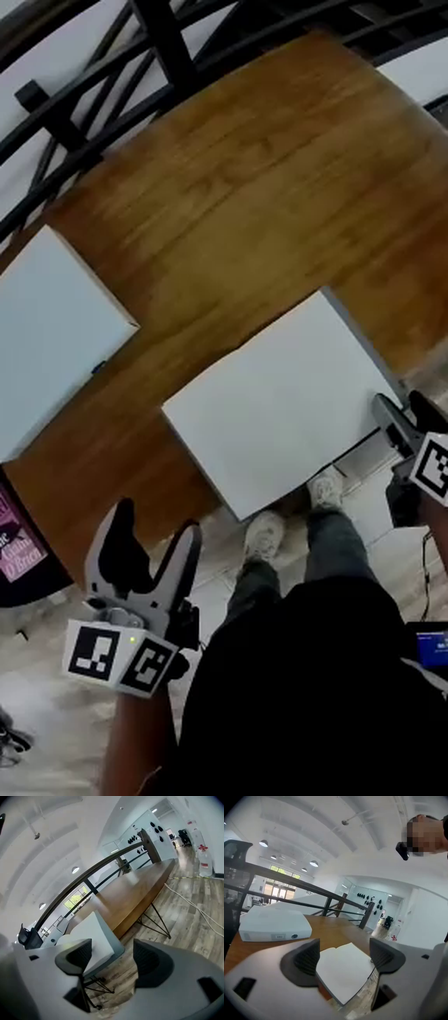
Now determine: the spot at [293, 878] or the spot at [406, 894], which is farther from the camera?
spot at [406, 894]
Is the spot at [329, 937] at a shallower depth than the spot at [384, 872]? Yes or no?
Yes
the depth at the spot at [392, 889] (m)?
2.68
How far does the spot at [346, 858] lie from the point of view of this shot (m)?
3.12
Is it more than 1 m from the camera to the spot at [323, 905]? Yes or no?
Yes
